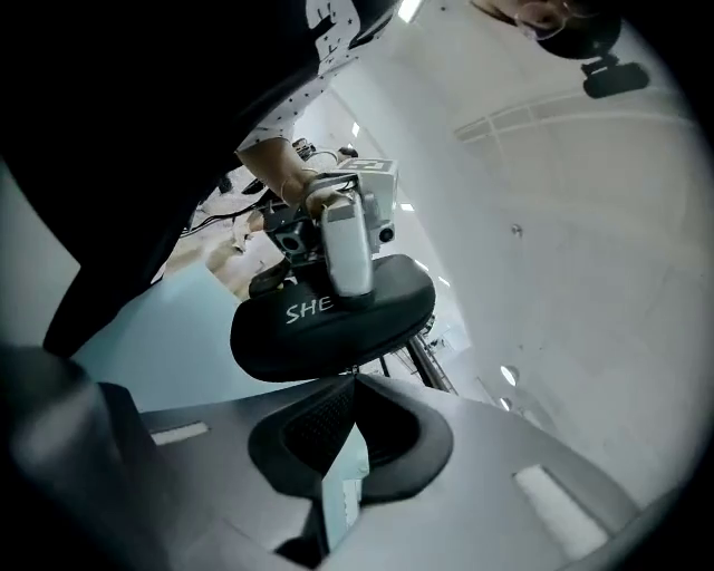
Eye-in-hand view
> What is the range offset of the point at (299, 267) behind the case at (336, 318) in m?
roughly 0.10 m
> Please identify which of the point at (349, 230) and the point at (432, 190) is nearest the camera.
the point at (349, 230)
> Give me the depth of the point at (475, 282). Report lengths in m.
roughly 3.25 m
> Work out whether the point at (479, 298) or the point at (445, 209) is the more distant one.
the point at (479, 298)
